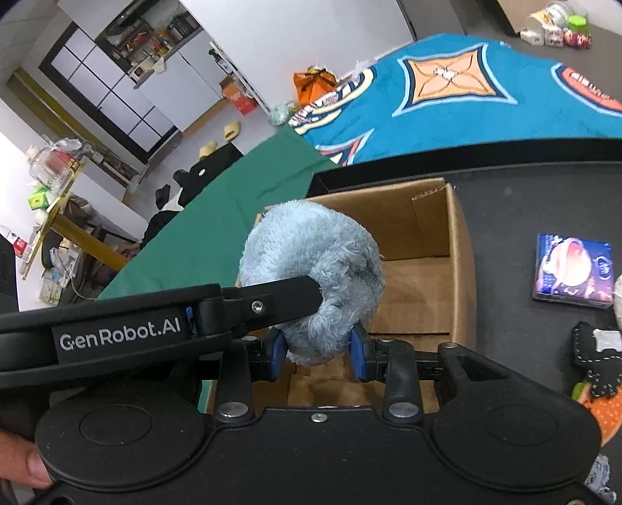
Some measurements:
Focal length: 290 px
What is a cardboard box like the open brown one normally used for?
Storing or shipping things
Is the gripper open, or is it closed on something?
The gripper is closed around a fluffy, light blue-grey object.
What distance separates the point at (x=215, y=153) from the camera?
About 1228 mm
What's the depth of the point at (x=288, y=61) in this frame?
About 1193 mm
Could you estimate how far the point @ (x=517, y=198) is from the camera?
About 228 mm
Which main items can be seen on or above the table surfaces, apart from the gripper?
Fluffy ball, cardboard box, patterned blue cloth, purple-and-blue packet, small soft toys
Which sits in front relative to the camera, the box @ (x=432, y=241) or the plush @ (x=311, y=264)?
The plush
